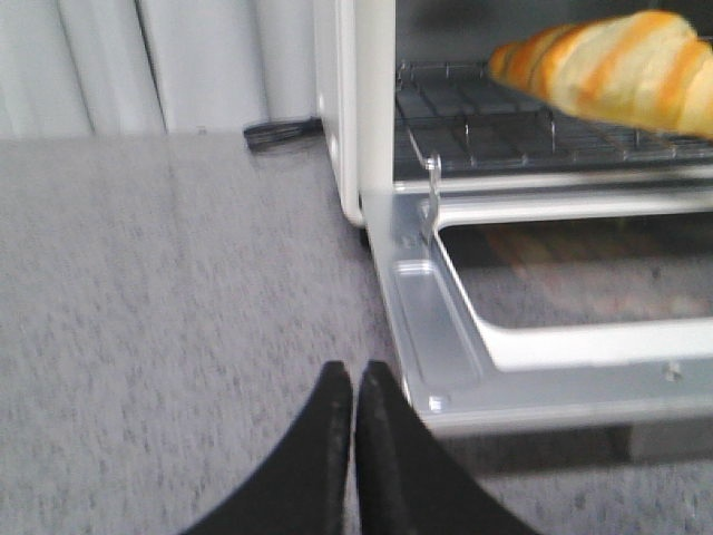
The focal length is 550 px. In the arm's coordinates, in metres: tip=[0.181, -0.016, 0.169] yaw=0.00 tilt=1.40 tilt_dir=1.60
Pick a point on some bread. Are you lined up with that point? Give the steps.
Bread: at (637, 69)
Where the gripper would land if lowered vertically: below the picture
Gap right in the picture ≈ 0.131 m
Gap up in the picture ≈ 0.174 m
Picture right, in the arm's axes = (cos(yaw), sin(yaw)) = (cos(0.00), sin(0.00)) = (1.000, 0.000)
Picture up, in the arm's axes = (-sin(yaw), cos(yaw)) = (0.000, 1.000)
Move = gap right * picture right + gap up * picture up = 0.131 * (1.000, 0.000) + 0.174 * (0.000, 1.000) = (0.131, 0.174) m
Goal = tip + move = (0.181, -0.016) + (0.131, 0.174) = (0.312, 0.158) m
Distance to move = sqrt(0.131^2 + 0.174^2) = 0.218 m
Lined up (within 0.02 m)? 0.218 >= 0.02, so no
